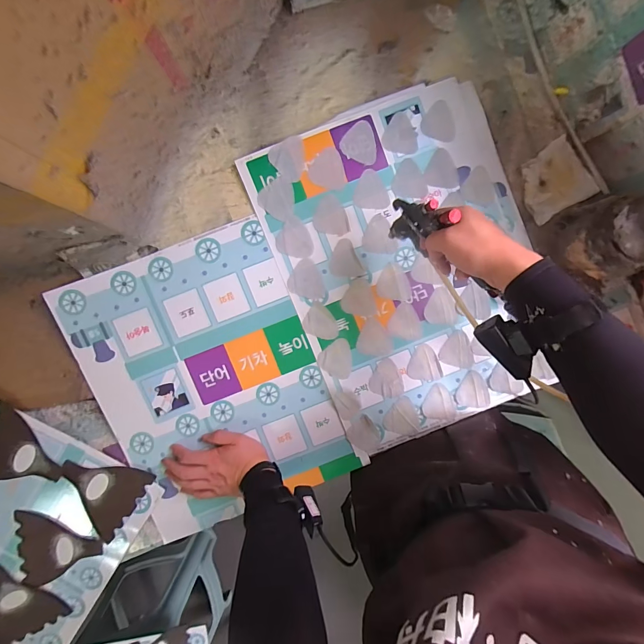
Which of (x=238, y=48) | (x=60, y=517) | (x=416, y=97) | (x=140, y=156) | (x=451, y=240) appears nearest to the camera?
(x=451, y=240)

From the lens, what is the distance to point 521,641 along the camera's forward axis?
9.48 inches

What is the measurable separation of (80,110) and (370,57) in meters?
0.43

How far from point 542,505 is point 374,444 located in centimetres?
25.8

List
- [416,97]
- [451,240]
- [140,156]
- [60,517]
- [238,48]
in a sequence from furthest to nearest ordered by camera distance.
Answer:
[60,517] > [416,97] > [238,48] > [140,156] > [451,240]

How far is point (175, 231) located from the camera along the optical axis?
1.791 feet

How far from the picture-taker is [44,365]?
1.891 ft

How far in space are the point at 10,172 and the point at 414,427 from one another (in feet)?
1.97

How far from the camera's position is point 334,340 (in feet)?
1.88

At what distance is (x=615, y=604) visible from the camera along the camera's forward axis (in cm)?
26.4

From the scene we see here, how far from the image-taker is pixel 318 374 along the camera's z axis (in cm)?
58.0

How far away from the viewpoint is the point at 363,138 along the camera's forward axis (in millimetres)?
539

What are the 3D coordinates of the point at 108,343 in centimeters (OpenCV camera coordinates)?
(-35.6, 3.7, 56.8)

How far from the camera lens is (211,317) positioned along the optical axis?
56.7cm

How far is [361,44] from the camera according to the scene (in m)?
0.54

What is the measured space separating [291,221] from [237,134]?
160 mm

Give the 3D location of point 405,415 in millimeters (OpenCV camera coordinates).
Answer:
(142, 160, 581)

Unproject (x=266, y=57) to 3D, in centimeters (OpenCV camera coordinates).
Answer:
(-8.7, -41.3, 53.3)

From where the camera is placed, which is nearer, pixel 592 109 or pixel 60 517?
pixel 592 109

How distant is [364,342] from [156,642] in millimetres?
1056

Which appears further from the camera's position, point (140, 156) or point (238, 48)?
point (238, 48)

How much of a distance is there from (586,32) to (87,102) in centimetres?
66.7
